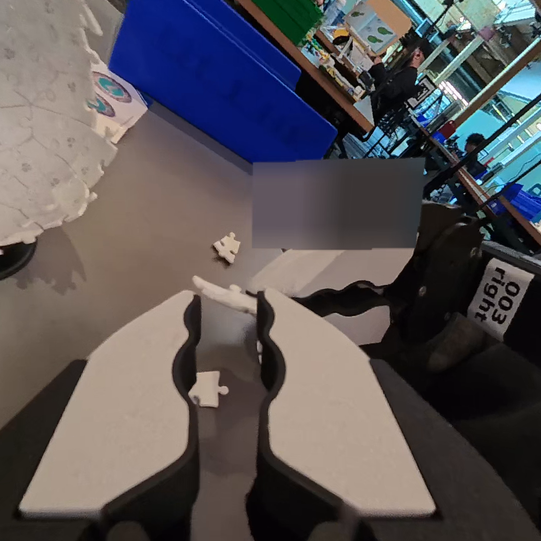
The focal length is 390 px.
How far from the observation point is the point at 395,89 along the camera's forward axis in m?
3.108

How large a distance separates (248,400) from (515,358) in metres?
0.213

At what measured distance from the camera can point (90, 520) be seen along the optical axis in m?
0.054

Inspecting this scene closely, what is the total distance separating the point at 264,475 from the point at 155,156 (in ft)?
1.221

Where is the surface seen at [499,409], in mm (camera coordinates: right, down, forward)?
(171, 109, 302)

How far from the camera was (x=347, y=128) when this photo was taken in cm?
184.7

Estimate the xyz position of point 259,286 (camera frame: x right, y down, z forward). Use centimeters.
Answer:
(-0.6, 0.8, 16.8)

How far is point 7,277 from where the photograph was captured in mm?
194

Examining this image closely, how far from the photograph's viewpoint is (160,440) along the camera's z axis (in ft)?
0.223

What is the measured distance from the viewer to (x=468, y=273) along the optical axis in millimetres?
243

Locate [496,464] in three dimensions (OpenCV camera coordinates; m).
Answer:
(0.156, 0.138, 0.272)

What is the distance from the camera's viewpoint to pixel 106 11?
1.882 ft

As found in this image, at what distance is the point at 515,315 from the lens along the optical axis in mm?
218

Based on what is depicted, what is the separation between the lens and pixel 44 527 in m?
0.052
